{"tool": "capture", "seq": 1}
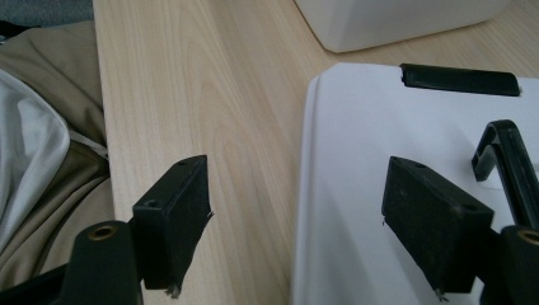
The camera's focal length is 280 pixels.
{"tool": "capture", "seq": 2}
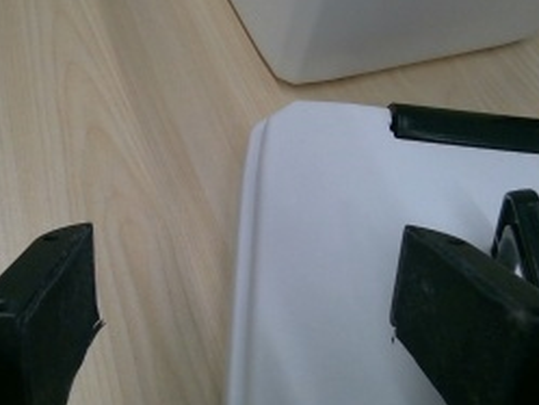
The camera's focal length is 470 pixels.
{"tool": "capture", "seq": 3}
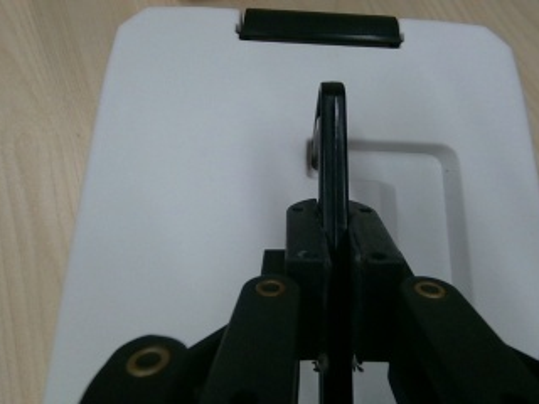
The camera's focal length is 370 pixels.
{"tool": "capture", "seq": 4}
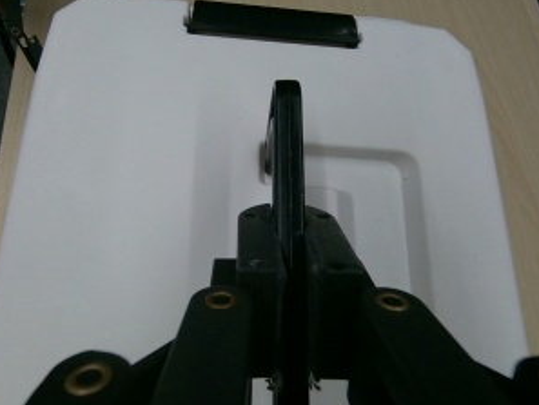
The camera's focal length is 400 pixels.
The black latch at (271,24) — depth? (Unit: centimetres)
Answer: I'd estimate 14.6 centimeters.
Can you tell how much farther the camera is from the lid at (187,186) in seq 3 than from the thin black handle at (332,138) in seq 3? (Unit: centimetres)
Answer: The lid at (187,186) in seq 3 is 3.9 centimeters farther back.
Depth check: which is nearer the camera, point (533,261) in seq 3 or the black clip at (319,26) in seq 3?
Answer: Point (533,261) in seq 3 is closer to the camera.
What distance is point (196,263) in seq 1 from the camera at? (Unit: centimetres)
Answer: I'd say 14.2 centimeters.
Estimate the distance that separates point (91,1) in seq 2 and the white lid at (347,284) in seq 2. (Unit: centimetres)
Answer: I'd say 20.3 centimeters.
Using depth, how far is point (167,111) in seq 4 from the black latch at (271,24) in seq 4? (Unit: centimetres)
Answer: Around 5.2 centimeters, point to point.
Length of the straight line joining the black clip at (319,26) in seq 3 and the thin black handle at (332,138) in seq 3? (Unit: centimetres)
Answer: Just about 8.0 centimeters.
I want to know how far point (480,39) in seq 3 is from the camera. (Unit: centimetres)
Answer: Approximately 15.6 centimeters.
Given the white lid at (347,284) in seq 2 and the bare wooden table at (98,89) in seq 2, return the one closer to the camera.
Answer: the white lid
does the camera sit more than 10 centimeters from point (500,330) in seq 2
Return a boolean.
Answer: false
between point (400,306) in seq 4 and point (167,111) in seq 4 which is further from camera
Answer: Point (167,111) in seq 4 is farther.
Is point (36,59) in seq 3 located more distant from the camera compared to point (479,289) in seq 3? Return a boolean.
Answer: true
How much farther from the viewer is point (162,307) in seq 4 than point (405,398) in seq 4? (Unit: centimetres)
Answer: Roughly 4.9 centimeters.
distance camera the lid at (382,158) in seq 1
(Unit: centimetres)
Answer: Depth: 14.0 centimeters.
